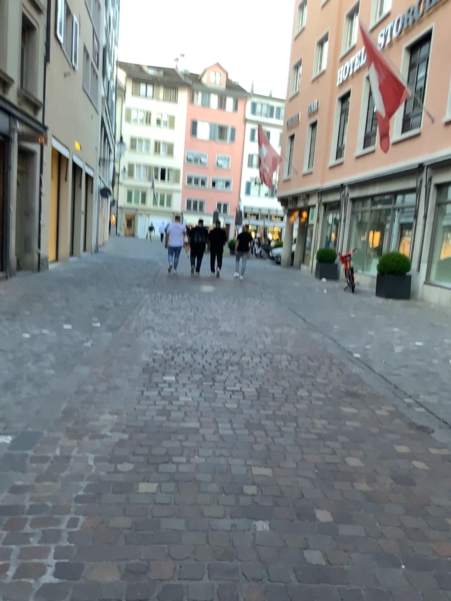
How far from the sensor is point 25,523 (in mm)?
2059

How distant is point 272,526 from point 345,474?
27.0 inches

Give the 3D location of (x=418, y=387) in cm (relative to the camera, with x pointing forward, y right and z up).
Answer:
(450, 174, -84)

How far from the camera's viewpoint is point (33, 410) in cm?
337

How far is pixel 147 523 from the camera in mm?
2107

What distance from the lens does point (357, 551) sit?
201 centimetres

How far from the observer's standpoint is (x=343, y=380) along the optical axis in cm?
461

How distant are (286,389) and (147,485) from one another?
195cm

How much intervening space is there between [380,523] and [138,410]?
1.79 m

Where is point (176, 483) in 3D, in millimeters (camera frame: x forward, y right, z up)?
(2455, -238, -933)

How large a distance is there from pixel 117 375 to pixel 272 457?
1.86 m

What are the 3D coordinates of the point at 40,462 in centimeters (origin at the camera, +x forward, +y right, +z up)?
(262, -97, -88)

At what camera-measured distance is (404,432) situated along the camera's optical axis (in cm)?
339

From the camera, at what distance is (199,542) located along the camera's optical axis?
78.7 inches

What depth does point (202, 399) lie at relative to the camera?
12.3 ft

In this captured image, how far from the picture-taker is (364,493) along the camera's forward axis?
97.4 inches
